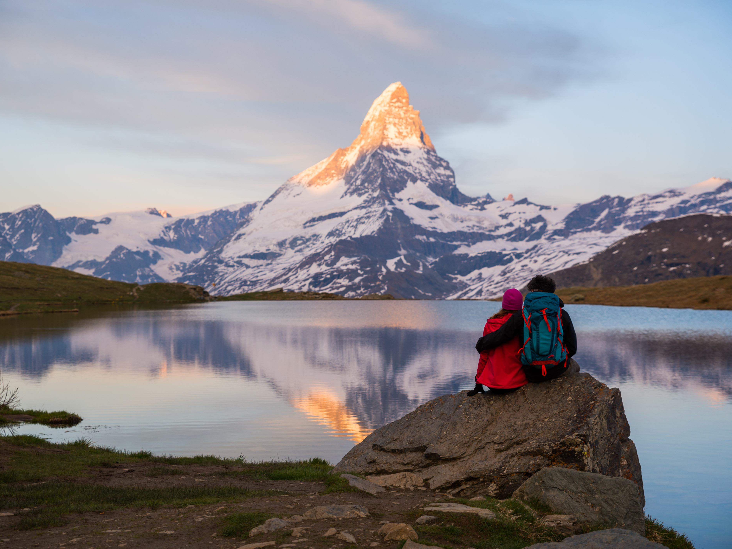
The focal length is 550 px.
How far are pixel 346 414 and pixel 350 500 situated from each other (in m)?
23.8

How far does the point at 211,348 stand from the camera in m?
79.1

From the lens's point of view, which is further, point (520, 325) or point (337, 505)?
point (520, 325)

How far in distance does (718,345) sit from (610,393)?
246 feet

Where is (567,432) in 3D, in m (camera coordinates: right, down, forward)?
(5.77, 4.53, 15.47)

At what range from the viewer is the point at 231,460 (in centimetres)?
2440

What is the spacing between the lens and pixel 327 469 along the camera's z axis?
2165cm

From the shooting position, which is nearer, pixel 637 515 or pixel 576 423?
pixel 637 515

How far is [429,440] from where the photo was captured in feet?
60.4

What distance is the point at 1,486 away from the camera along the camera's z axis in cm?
1660

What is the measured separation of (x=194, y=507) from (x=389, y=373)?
43981mm

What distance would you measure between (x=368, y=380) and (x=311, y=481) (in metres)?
35.2

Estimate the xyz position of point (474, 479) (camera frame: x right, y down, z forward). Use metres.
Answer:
(3.22, 6.10, 16.16)

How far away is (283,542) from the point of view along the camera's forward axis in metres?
11.2

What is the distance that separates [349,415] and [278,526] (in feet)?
87.1

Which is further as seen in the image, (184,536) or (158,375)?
(158,375)

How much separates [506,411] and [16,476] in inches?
647

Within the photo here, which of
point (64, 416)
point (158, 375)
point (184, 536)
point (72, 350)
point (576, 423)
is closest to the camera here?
point (184, 536)

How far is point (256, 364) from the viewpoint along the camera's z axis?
210 feet

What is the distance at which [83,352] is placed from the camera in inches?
2739

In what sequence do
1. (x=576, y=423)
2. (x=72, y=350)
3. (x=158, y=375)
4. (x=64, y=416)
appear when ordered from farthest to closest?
(x=72, y=350) > (x=158, y=375) > (x=64, y=416) > (x=576, y=423)

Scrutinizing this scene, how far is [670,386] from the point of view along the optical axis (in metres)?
46.8

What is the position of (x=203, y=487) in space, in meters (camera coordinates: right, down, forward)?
(-5.35, 7.03, 18.03)
